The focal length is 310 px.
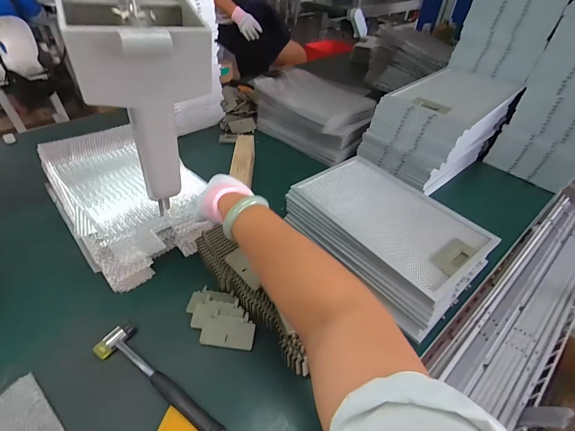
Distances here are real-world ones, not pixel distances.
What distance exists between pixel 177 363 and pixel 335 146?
64.2 centimetres

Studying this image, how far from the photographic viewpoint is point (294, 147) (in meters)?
0.988

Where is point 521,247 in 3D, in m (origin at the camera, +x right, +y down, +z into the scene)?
(0.625, 0.086, 0.827)

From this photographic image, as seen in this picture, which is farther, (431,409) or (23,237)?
(23,237)

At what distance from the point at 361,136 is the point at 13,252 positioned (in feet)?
2.641

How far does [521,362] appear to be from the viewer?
0.650 m

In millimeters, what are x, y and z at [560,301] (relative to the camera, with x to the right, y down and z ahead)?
(664, 209, 753)

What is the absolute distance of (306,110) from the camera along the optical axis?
84.2 cm

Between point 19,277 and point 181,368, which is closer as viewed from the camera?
point 181,368

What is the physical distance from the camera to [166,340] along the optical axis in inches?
19.65

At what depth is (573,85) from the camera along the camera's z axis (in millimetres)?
695

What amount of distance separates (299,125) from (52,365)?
0.758m

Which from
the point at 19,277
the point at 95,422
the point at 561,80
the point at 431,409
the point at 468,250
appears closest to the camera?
the point at 431,409

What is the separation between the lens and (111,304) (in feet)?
1.792

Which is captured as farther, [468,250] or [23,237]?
[23,237]

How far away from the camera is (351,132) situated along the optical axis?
825 millimetres

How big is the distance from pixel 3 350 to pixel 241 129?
2.516 feet

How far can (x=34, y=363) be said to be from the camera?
0.469 meters

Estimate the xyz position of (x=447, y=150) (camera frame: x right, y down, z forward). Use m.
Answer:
(0.341, -0.139, 0.661)

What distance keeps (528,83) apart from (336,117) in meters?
0.497

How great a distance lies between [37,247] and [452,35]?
57.03 inches

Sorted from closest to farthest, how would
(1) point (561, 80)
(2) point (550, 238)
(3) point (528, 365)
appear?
(3) point (528, 365) < (1) point (561, 80) < (2) point (550, 238)

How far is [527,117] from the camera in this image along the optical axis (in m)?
0.798
